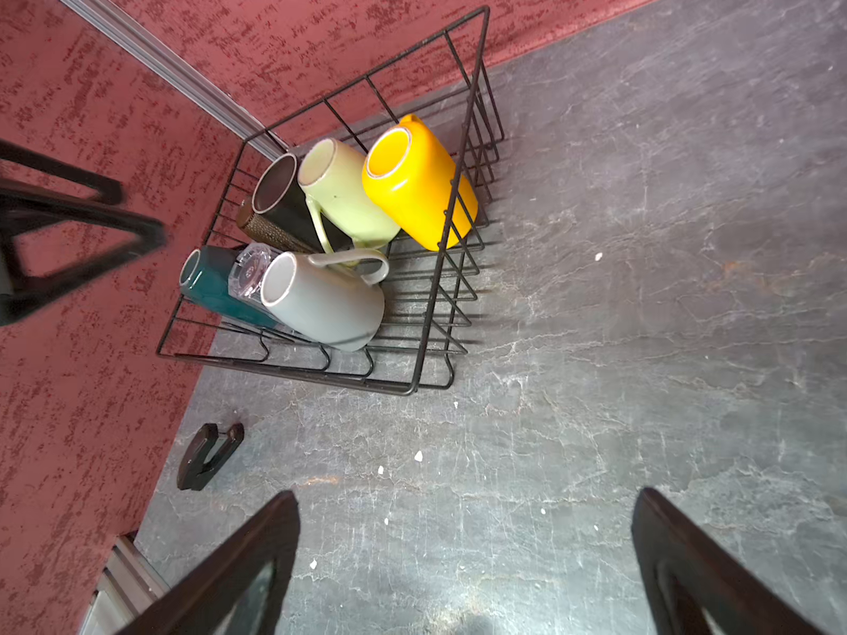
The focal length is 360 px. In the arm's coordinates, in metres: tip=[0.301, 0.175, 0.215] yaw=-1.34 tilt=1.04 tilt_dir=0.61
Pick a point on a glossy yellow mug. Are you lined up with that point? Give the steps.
Glossy yellow mug: pixel (408, 170)
Where the gripper would land if lowered vertically: (615, 508)
Gap right in the image ≈ -0.101 m
Gap up in the image ≈ 0.238 m
Image right, in the arm's axes = (cos(yaw), sin(yaw)) = (cos(-1.34), sin(-1.34)) = (0.229, -0.973)
Image up, in the arm's axes = (-sin(yaw), cos(yaw)) = (0.973, 0.229)
Move = gap right × image right + gap up × image up = -0.101 × (0.229, -0.973) + 0.238 × (0.973, 0.229) = (0.208, 0.153) m
Target = tip + move = (0.301, 0.175) + (0.208, 0.153) = (0.509, 0.328) m
Distance to move = √(0.208² + 0.153²) = 0.258 m
Lined up (within 0.02 m)? 0.258 ≥ 0.02, so no
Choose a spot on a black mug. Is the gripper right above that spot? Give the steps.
Black mug: pixel (278, 199)
Where the gripper would land if lowered vertically: (615, 508)
Gap right in the image ≈ -0.293 m
Gap up in the image ≈ 0.292 m
Image right, in the arm's axes = (cos(yaw), sin(yaw)) = (cos(-1.34), sin(-1.34)) = (0.229, -0.973)
Image up, in the arm's axes = (-sin(yaw), cos(yaw)) = (0.973, 0.229)
Move = gap right × image right + gap up × image up = -0.293 × (0.229, -0.973) + 0.292 × (0.973, 0.229) = (0.217, 0.352) m
Target = tip + move = (0.301, 0.175) + (0.217, 0.352) = (0.518, 0.527) m
Distance to move = √(0.217² + 0.352²) = 0.414 m
Lined up (within 0.02 m)? 0.414 ≥ 0.02, so no
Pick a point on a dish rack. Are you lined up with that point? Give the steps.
Dish rack: pixel (380, 362)
Where the gripper would land if lowered vertically: (615, 508)
Gap right in the image ≈ -0.233 m
Gap up in the image ≈ 0.137 m
Image right, in the arm's axes = (cos(yaw), sin(yaw)) = (cos(-1.34), sin(-1.34)) = (0.229, -0.973)
Image up, in the arm's axes = (-sin(yaw), cos(yaw)) = (0.973, 0.229)
Move = gap right × image right + gap up × image up = -0.233 × (0.229, -0.973) + 0.137 × (0.973, 0.229) = (0.080, 0.258) m
Target = tip + move = (0.301, 0.175) + (0.080, 0.258) = (0.381, 0.433) m
Distance to move = √(0.080² + 0.258²) = 0.270 m
Lined up (within 0.02 m)? 0.270 ≥ 0.02, so no
